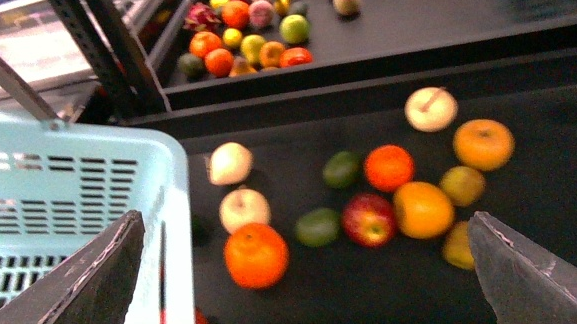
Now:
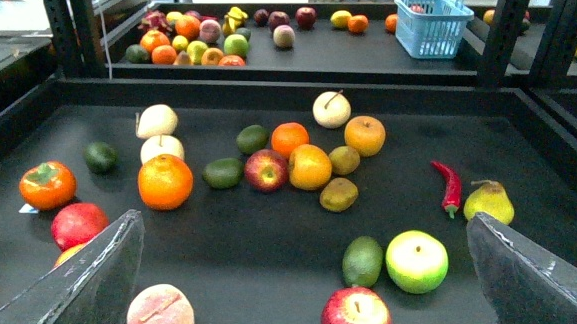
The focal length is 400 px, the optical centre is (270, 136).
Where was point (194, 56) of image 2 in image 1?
[251, 54]
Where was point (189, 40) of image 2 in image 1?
[241, 32]
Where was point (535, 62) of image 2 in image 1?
out of view
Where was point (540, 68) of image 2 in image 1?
out of view
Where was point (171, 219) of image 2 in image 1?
[269, 301]
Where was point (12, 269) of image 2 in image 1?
out of view
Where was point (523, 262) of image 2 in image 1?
on the gripper
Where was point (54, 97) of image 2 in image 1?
hidden
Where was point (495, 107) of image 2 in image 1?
out of view
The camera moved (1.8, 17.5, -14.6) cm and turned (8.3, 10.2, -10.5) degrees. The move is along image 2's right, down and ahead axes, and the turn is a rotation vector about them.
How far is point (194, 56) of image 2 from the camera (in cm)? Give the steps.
Match in image 1: (251, 54)
Lens distortion: small
Without the rotation = (251, 54) rotated by (-8.3, -10.2, 10.5) degrees = (190, 103)
Shift in y = 103 − 56 = 47 px
Pixels from centre = 103 − 136 = -33 px
Depth = (focal length × move down − pixels from centre × move ahead) ÷ shift = (400 × 17.5 − (-33) × (-14.6)) ÷ 47 = (7000 − 481.8) ÷ 47 = 6518.2 ÷ 47 = 138.7 cm
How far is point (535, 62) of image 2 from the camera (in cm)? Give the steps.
Match in image 1: out of view, so can't triangulate
Depth ≈ 106.8 cm
